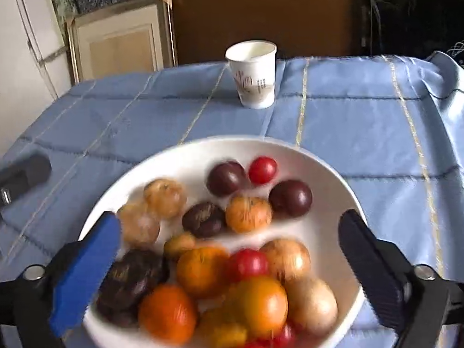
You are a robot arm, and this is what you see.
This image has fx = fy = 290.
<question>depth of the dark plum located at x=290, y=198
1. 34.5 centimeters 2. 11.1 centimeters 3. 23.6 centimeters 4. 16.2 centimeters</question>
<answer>3</answer>
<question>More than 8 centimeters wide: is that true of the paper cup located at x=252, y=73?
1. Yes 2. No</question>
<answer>2</answer>
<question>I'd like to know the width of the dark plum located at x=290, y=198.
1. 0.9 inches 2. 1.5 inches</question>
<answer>2</answer>
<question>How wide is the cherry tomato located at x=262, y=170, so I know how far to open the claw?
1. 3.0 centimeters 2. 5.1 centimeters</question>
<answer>1</answer>
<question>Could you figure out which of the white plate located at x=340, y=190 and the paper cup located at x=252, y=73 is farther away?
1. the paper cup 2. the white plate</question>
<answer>1</answer>
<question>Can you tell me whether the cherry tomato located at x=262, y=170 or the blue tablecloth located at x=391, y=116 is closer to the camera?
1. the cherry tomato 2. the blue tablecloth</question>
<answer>1</answer>
